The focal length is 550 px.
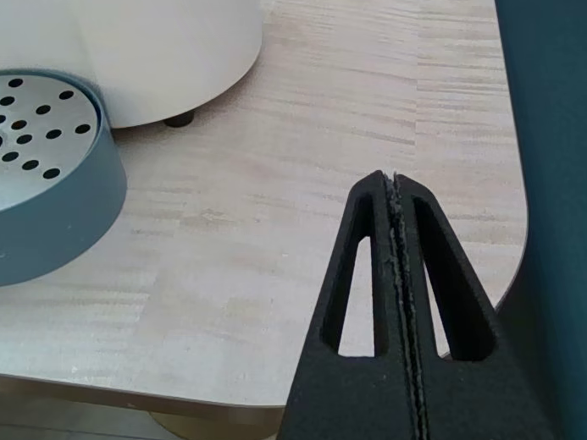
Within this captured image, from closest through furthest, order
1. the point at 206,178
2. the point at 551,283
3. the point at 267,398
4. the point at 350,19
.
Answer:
the point at 267,398, the point at 206,178, the point at 350,19, the point at 551,283

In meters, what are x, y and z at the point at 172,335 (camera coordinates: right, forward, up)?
(-0.057, 0.262, -0.055)

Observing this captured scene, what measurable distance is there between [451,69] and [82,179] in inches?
10.44

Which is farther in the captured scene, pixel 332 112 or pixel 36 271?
pixel 332 112

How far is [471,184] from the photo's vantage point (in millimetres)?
315

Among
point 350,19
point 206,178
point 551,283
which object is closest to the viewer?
point 206,178

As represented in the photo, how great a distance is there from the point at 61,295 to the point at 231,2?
19.7cm

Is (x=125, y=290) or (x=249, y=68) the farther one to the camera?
(x=249, y=68)

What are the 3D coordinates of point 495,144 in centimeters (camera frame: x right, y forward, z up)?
(12.9, 33.5, 4.9)

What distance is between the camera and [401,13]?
452 mm

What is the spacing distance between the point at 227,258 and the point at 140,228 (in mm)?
55

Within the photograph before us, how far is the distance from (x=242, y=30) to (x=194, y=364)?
217mm

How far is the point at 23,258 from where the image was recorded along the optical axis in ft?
0.900

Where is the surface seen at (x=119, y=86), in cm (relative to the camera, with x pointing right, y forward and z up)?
(-10.1, 32.4, 7.8)

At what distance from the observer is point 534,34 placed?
0.884 m

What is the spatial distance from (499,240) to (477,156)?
0.067 metres

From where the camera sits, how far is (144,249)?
29.7cm

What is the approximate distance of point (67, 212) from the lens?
0.275m

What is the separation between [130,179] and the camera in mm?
333

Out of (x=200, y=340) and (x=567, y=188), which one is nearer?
(x=200, y=340)

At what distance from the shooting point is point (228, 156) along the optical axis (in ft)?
1.123

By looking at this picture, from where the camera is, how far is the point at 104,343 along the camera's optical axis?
261mm

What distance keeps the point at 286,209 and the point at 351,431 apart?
0.785 feet
